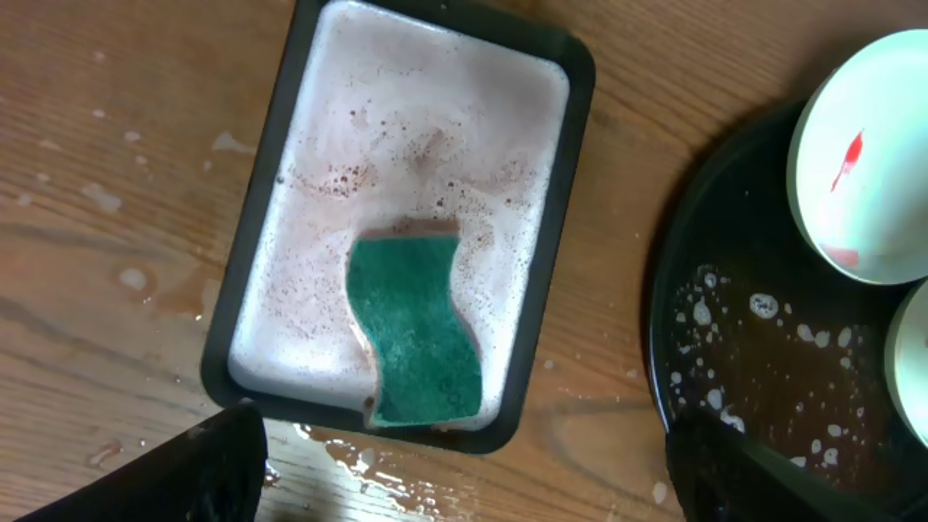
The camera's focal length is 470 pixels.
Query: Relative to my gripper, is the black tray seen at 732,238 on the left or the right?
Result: Right, no doubt.
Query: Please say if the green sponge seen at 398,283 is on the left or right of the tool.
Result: My answer: left.
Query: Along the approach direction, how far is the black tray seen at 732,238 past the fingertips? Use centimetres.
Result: That'd be 25.4 centimetres.
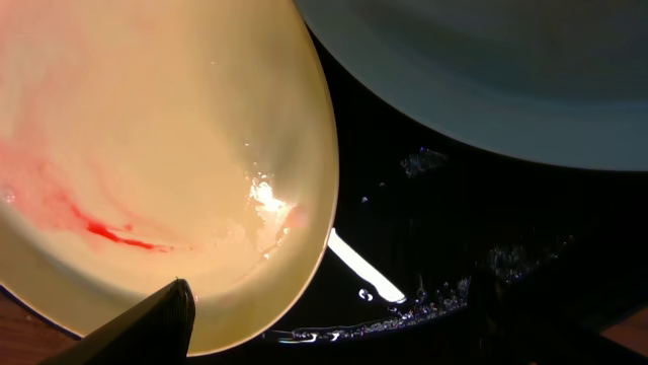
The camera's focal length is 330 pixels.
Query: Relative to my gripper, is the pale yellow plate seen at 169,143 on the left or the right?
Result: Left, no doubt.
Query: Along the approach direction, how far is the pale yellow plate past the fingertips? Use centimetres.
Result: That'd be 5.3 centimetres.
